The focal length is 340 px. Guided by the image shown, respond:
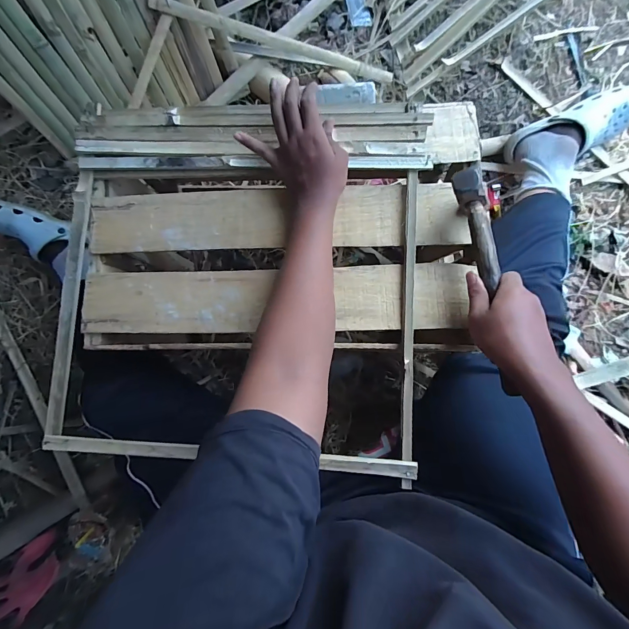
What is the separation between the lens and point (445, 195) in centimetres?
49.2

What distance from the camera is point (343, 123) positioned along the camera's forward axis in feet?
1.600

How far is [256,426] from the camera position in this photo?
28.5cm

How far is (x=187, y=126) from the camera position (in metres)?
0.502

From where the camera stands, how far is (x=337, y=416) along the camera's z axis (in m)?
0.753

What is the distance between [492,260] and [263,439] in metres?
0.341

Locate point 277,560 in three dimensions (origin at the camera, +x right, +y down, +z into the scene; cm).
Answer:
(-2.5, 16.1, 23.0)

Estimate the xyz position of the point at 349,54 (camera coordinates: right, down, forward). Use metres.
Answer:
(0.087, -0.663, 0.864)

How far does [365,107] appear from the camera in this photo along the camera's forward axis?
1.636 ft

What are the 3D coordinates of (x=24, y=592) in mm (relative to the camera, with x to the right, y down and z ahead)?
(-597, 570, 704)

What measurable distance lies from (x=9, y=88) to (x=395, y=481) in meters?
1.013

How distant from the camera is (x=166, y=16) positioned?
654mm

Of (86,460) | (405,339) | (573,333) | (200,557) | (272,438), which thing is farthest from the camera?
(573,333)

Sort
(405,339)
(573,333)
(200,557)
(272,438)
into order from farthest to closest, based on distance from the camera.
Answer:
(573,333), (405,339), (272,438), (200,557)

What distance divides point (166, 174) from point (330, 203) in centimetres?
27.0

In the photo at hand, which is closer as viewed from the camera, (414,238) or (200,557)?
(200,557)

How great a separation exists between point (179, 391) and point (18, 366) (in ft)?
1.412

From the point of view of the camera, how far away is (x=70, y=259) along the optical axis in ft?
1.660

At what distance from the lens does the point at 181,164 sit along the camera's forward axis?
1.655ft

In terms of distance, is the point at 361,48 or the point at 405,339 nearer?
the point at 405,339

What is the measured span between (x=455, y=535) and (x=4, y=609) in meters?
0.944

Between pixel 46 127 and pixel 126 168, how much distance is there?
0.431m
